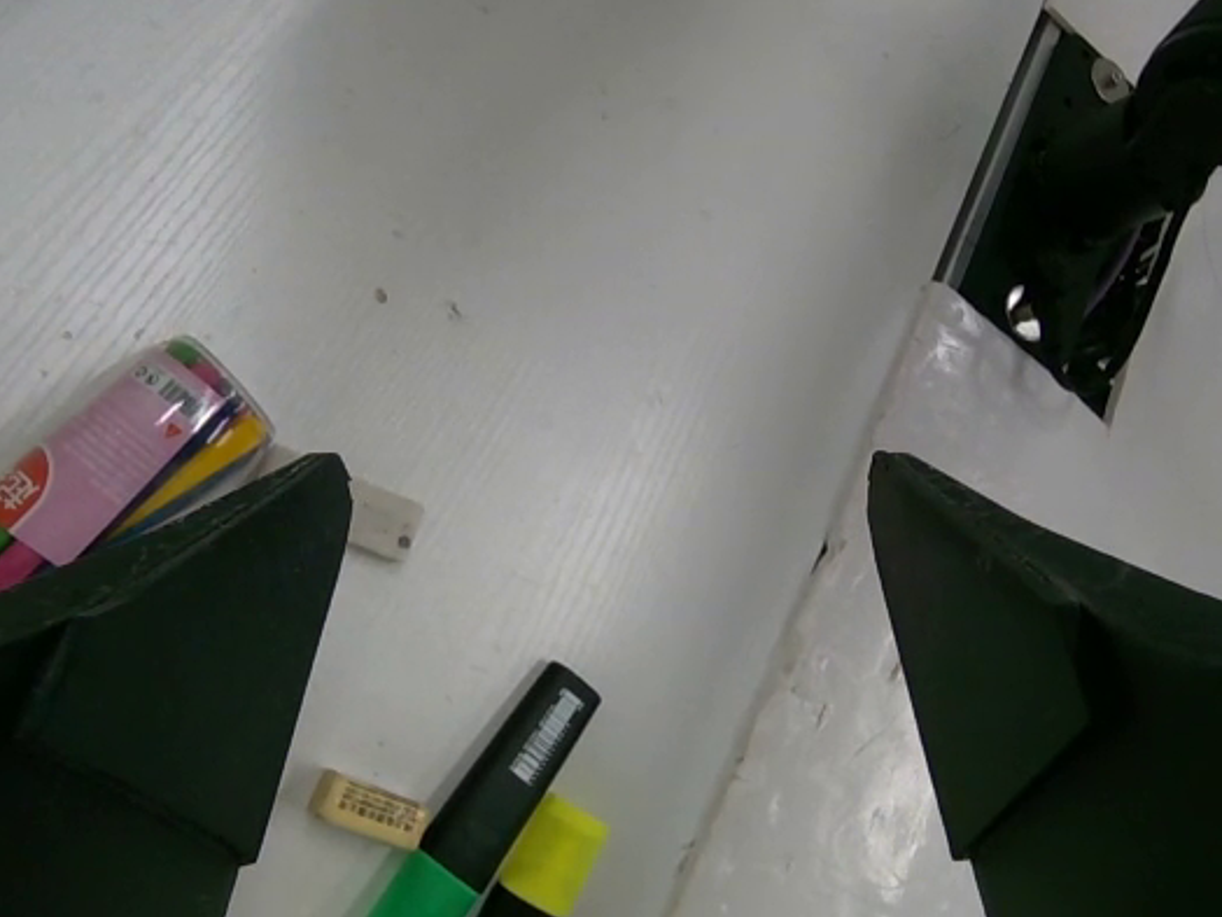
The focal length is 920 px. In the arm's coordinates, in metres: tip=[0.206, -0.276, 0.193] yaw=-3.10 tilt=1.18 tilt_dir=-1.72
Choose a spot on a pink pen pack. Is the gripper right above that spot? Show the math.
Pink pen pack: at (96, 477)
Going straight down, the gripper lands at: (407, 541)
Offset right in the picture ≈ -0.090 m
Offset up in the picture ≈ 0.013 m
Picture right, in the arm's axes = (cos(yaw), sin(yaw)) = (cos(-3.10), sin(-3.10)) = (-0.999, -0.042)
Picture up, in the arm's axes = (-sin(yaw), cos(yaw)) = (0.042, -0.999)
Move = offset right × picture right + offset up × picture up = -0.090 × (-0.999, -0.042) + 0.013 × (0.042, -0.999) = (0.090, -0.009) m
Goal = tip + move = (0.206, -0.276) + (0.090, -0.009) = (0.296, -0.285) m
Length of the move = √(0.090² + (-0.009)²) = 0.090 m
Lined up (within 0.02 m)? 0.090 ≥ 0.02, so no
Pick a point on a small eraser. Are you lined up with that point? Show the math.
Small eraser: at (369, 810)
Going straight down, the gripper lands at: (407, 541)
Offset right in the picture ≈ -0.008 m
Offset up in the picture ≈ -0.081 m
Picture right, in the arm's axes = (cos(yaw), sin(yaw)) = (cos(-3.10), sin(-3.10)) = (-0.999, -0.042)
Picture up, in the arm's axes = (-sin(yaw), cos(yaw)) = (0.042, -0.999)
Move = offset right × picture right + offset up × picture up = -0.008 × (-0.999, -0.042) + (-0.081) × (0.042, -0.999) = (0.005, 0.081) m
Goal = tip + move = (0.206, -0.276) + (0.005, 0.081) = (0.211, -0.195) m
Length of the move = √(0.005² + 0.081²) = 0.081 m
Lined up (within 0.02 m)? 0.081 ≥ 0.02, so no
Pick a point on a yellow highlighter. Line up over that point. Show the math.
Yellow highlighter: at (553, 859)
Going straight down, the gripper lands at: (407, 541)
Offset right in the picture ≈ 0.054 m
Offset up in the picture ≈ -0.103 m
Picture right, in the arm's axes = (cos(yaw), sin(yaw)) = (cos(-3.10), sin(-3.10)) = (-0.999, -0.042)
Picture up, in the arm's axes = (-sin(yaw), cos(yaw)) = (0.042, -0.999)
Move = offset right × picture right + offset up × picture up = 0.054 × (-0.999, -0.042) + (-0.103) × (0.042, -0.999) = (-0.058, 0.101) m
Goal = tip + move = (0.206, -0.276) + (-0.058, 0.101) = (0.148, -0.175) m
Length of the move = √((-0.058)² + 0.101²) = 0.116 m
Lined up before moving (within 0.02 m)? 0.116 ≥ 0.02, so no
